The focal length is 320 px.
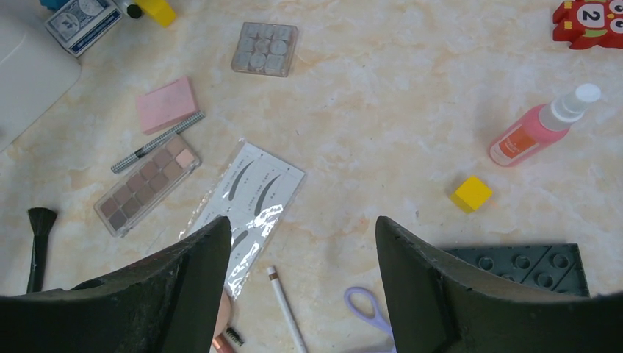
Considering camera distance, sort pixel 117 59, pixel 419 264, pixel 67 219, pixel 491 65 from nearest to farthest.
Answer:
pixel 419 264 < pixel 491 65 < pixel 67 219 < pixel 117 59

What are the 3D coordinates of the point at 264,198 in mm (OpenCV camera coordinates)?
(-52, 21, 350)

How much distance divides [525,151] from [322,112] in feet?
0.670

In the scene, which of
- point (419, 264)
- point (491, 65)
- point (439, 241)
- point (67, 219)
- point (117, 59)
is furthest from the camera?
point (117, 59)

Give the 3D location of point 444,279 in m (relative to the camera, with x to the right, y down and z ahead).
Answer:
(0.033, 0.025, 0.078)

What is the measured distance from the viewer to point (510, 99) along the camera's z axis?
1.107 feet

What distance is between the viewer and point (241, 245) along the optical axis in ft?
1.121

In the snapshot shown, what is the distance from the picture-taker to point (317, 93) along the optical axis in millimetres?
373

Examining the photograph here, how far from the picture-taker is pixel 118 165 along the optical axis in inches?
14.99

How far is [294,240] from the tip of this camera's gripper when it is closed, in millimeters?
192

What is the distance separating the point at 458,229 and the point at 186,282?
0.946 feet

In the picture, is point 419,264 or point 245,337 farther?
point 245,337

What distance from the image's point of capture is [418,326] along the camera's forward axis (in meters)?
0.093

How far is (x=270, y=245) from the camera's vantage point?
33.8 cm

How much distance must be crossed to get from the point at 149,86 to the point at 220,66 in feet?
0.324

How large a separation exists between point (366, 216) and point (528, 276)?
0.513 feet

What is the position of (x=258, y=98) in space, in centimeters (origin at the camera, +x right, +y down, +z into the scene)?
(-6.4, -9.6, 38.3)

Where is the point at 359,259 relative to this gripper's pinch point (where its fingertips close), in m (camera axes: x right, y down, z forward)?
(0.052, 0.061, 0.172)

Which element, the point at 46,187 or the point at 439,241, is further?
the point at 46,187

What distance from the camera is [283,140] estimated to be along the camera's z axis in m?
0.365

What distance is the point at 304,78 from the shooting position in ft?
1.248

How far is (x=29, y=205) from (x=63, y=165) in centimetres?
6.3

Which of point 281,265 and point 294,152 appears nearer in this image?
point 281,265

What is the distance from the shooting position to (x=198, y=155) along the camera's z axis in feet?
1.236

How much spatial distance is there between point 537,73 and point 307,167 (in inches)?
10.61

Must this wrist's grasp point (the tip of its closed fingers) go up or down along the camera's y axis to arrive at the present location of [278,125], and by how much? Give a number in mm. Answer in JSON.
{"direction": "up", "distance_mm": 82}

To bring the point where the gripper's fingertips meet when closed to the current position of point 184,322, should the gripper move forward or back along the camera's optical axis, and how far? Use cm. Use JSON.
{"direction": "back", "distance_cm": 5.7}
